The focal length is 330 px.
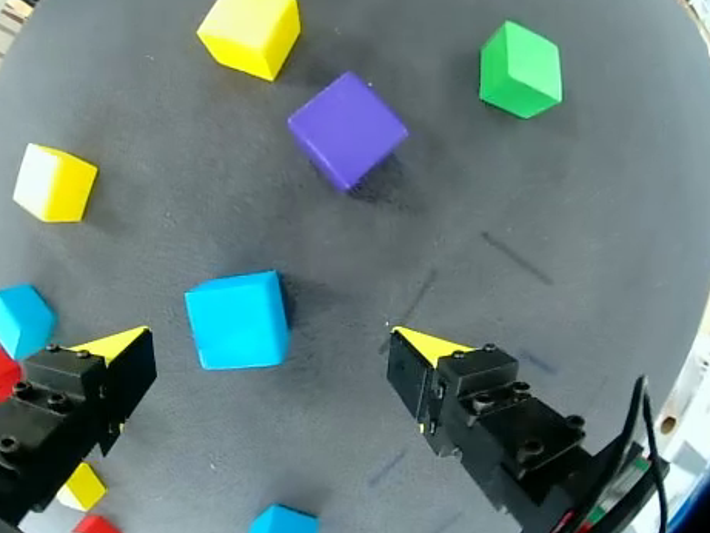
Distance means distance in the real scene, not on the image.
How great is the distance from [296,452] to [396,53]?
19.7cm

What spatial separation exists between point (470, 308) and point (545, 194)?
0.07m

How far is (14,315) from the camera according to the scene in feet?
0.32

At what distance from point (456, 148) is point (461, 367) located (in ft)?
0.31

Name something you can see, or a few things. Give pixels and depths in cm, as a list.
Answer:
- yellow cube (248,28): 9.0 cm
- purple cube (345,130): 9.8 cm
- green cube (521,68): 10.3 cm
- light blue cube (237,318): 10.5 cm

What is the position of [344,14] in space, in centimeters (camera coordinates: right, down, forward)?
(0.1, -11.6, 11.9)

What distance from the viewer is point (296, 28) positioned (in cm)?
11.0

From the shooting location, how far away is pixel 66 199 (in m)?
0.10

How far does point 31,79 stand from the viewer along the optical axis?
0.334 ft

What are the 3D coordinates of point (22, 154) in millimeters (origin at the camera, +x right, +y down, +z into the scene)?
(-198, -61, 110)

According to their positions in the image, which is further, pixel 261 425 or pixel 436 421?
pixel 261 425

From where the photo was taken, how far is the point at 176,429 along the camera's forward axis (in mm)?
140

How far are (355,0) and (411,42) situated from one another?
3.5 cm

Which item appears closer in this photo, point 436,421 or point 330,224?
point 436,421

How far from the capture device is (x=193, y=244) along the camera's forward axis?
12.8 centimetres

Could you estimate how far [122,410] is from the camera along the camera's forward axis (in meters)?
0.07

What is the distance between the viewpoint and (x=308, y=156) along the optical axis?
12.2 centimetres

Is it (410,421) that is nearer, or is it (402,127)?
(402,127)
